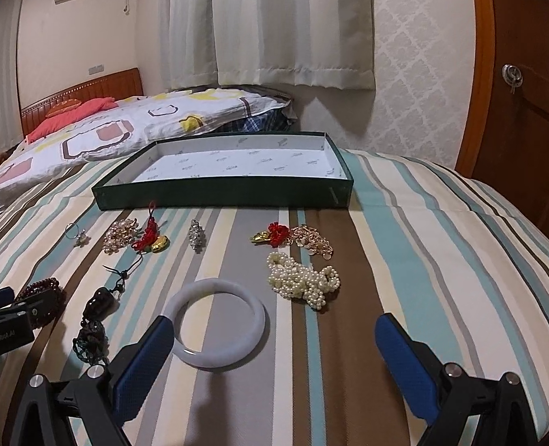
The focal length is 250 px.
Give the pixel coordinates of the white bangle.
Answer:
(216, 324)

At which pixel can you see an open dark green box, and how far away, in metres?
(220,193), 0.265 metres

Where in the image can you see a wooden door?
(544, 134)

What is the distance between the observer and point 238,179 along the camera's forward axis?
0.253m

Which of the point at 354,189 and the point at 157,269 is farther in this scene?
the point at 354,189

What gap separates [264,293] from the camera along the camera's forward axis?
17.4 centimetres

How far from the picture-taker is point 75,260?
0.198 meters

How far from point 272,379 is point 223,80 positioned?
4.457 ft

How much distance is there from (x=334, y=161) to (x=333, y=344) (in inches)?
10.65

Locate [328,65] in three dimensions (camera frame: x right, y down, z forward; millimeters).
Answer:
(185, -554, 723)

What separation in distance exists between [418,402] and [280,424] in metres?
0.075

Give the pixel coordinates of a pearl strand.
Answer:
(305, 282)

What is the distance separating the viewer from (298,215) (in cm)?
26.0

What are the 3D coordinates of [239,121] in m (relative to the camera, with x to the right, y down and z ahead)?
(-0.130, -0.392, 0.890)

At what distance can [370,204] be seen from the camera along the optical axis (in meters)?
0.283

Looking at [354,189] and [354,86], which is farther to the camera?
[354,86]

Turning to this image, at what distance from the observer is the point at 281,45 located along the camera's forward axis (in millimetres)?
811

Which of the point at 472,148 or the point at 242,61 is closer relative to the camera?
the point at 472,148

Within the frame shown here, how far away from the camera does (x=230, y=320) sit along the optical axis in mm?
154

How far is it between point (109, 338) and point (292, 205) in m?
0.219

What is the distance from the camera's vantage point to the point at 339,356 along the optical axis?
0.130 metres
